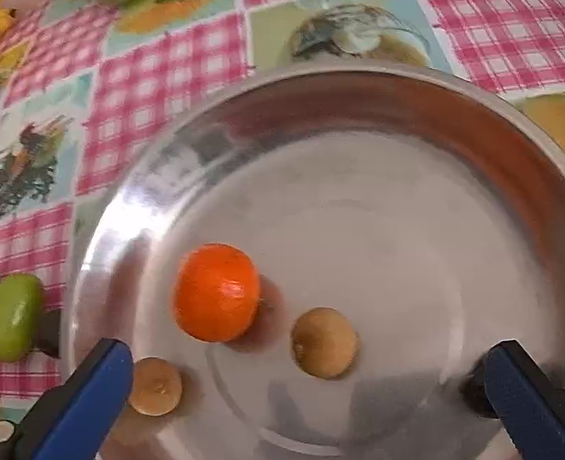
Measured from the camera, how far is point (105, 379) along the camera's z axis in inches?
3.65

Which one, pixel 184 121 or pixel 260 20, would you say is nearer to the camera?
pixel 184 121

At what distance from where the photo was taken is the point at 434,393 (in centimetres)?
15.1

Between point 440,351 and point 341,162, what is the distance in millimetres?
99

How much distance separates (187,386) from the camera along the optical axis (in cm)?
17.8

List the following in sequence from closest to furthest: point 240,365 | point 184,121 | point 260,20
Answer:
point 240,365
point 184,121
point 260,20

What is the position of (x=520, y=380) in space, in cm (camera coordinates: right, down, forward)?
(5.5, 3.6, 8.3)

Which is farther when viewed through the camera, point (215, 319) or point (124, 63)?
point (124, 63)

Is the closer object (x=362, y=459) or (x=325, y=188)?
(x=362, y=459)

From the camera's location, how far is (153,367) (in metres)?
0.169

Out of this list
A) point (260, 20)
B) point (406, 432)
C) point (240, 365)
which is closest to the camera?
point (406, 432)

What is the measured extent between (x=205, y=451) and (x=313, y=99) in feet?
0.555

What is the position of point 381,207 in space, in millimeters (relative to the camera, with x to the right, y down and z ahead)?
(45, -10, 188)

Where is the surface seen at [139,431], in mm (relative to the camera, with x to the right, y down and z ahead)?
(-64, 88, 165)

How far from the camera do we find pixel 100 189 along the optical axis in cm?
24.1

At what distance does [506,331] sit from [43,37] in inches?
18.42

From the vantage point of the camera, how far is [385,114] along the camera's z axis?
0.629 ft

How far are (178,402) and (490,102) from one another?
0.189 meters

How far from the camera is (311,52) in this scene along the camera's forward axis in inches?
9.41

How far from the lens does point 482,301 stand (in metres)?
0.159

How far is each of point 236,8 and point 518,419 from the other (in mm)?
295

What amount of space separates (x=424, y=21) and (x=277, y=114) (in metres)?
0.116

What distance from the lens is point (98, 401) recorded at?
8.8cm
